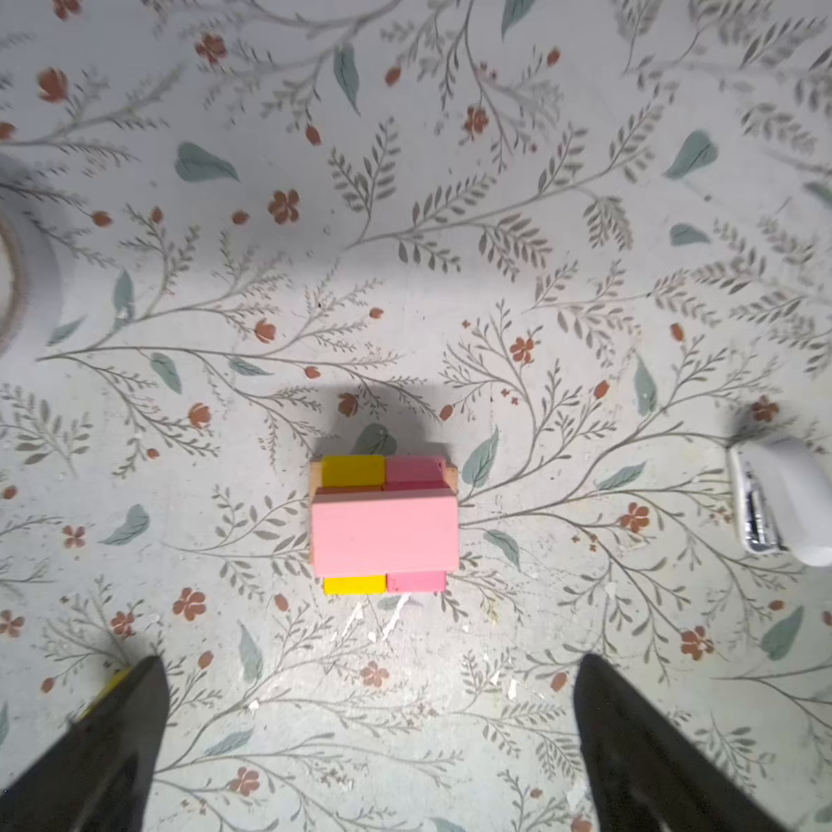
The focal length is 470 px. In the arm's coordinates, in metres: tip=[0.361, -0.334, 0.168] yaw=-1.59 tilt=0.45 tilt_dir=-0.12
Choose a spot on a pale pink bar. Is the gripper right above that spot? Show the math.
Pale pink bar: at (383, 529)
Where the gripper would land: (353, 546)
Error right in the picture ≈ 0.012 m
Error up in the picture ≈ 0.006 m
Picture right, in the arm's axes = (cos(yaw), sin(yaw)) = (cos(-1.59), sin(-1.59)) = (-0.019, -1.000)
Picture up, in the arm's axes = (-sin(yaw), cos(yaw)) = (1.000, -0.019)
Move = error right · picture right + error up · picture up = 0.012 · (-0.019, -1.000) + 0.006 · (1.000, -0.019) = (0.006, -0.012) m
Goal = tip + move = (0.361, -0.334) + (0.006, -0.012) = (0.367, -0.346) m
Distance to move = √(0.006² + (-0.012)²) = 0.013 m
Lined up (within 0.02 m)? 0.013 < 0.02, so yes
